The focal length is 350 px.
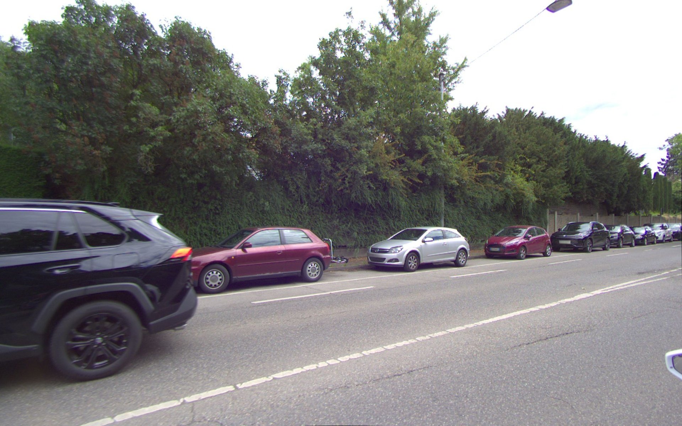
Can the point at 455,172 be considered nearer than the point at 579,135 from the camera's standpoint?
Yes

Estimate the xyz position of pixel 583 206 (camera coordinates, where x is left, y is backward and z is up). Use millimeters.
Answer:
(-20799, -30309, 767)

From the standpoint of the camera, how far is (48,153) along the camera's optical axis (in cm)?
808

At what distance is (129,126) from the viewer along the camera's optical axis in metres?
9.69

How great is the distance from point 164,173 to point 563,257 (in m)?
15.4

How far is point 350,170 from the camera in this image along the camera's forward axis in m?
13.0

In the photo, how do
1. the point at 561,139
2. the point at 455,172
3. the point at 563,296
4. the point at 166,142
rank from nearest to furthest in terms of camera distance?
1. the point at 563,296
2. the point at 166,142
3. the point at 455,172
4. the point at 561,139

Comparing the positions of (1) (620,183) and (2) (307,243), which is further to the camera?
(1) (620,183)

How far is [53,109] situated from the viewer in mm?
8991

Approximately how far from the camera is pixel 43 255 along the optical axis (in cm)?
339

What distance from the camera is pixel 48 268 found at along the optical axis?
10.2 feet

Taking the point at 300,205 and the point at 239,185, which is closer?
the point at 239,185

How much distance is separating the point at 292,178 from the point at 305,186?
0.75m

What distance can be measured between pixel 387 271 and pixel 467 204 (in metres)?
9.79

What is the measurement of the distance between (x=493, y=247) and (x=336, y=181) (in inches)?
313

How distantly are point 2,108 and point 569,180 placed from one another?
103ft

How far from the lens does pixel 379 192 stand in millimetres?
14377

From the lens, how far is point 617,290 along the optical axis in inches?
291

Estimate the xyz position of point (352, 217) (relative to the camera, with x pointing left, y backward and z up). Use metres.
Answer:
(-0.36, -14.26, -0.09)

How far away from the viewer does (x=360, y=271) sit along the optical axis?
10.8 m

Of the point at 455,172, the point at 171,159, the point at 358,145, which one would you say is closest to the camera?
the point at 171,159

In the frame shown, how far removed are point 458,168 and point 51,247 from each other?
54.5 feet

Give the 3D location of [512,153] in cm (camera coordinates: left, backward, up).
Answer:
(-1074, -2227, 377)
